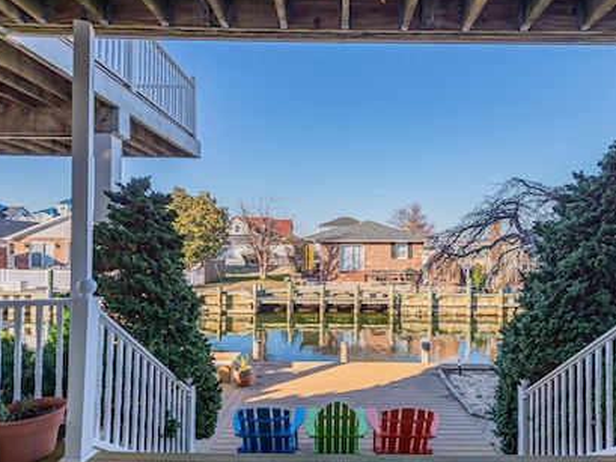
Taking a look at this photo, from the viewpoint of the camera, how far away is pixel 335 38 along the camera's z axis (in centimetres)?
293

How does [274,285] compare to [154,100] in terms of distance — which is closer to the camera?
[154,100]

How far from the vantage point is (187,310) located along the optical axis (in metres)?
4.14

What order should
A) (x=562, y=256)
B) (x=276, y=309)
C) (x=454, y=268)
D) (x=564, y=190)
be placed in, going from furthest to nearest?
(x=276, y=309) > (x=454, y=268) > (x=564, y=190) > (x=562, y=256)

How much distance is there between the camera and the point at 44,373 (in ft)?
10.3

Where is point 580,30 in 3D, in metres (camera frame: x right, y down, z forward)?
(1.72, -1.25, 2.71)

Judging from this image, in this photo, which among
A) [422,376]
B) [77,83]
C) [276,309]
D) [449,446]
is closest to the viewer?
[77,83]

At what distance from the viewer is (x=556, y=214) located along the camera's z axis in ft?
12.8

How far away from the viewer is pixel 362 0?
9.11 ft

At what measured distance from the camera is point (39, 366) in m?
2.81

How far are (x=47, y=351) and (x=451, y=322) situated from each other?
54.9 ft

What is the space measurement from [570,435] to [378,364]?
6.41 metres

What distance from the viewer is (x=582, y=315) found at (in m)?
3.32

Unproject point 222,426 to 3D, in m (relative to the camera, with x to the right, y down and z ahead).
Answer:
(-1.14, 2.63, 5.83)

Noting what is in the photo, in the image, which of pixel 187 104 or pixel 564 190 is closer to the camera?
pixel 564 190

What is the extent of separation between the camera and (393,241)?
23251 millimetres

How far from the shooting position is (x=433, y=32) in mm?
2804

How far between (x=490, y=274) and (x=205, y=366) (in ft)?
12.5

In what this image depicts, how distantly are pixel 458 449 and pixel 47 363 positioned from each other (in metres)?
4.30

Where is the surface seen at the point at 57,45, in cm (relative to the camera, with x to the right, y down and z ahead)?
(-205, -152, 386)

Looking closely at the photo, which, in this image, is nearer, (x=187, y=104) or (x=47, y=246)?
(x=187, y=104)

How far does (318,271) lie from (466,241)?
1999 cm

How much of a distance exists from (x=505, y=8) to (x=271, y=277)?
25006 millimetres
